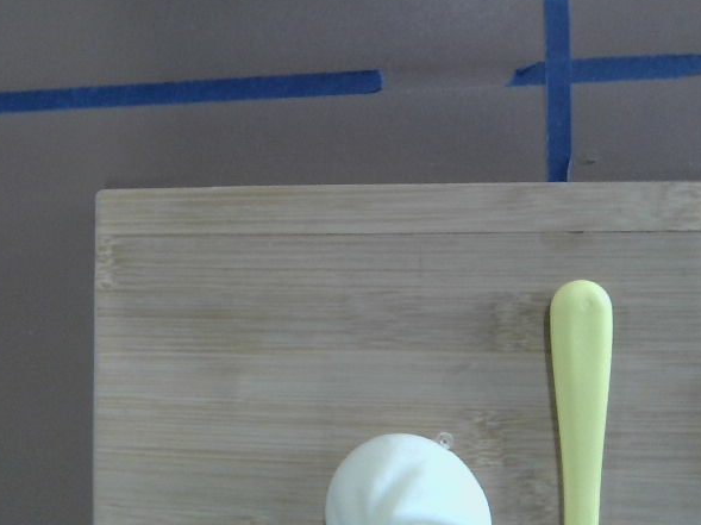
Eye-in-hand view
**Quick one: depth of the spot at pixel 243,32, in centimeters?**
The spot at pixel 243,32 appears at a camera distance of 23.6 centimeters.

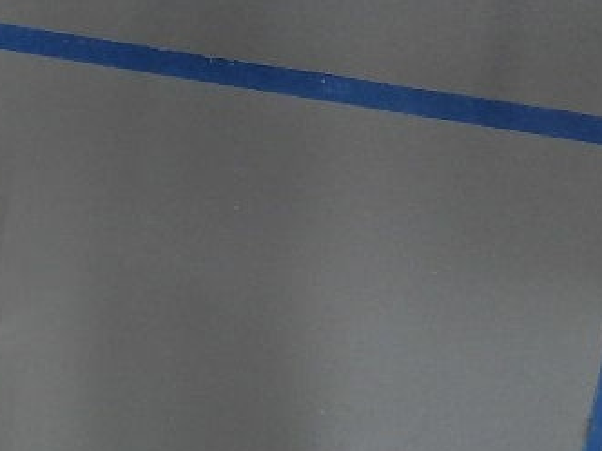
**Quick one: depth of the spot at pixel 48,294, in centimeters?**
The spot at pixel 48,294 appears at a camera distance of 33.1 centimeters.

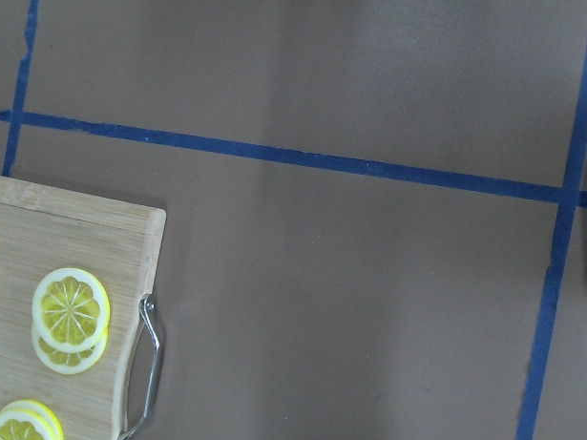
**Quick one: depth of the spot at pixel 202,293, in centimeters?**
The spot at pixel 202,293 appears at a camera distance of 31.7 centimeters.

